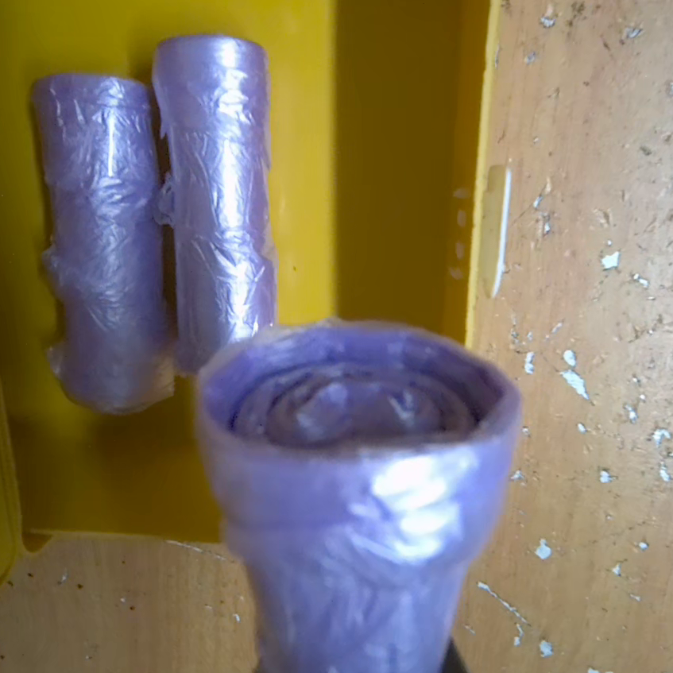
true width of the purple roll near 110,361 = 3.5 cm
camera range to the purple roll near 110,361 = 18.1 cm
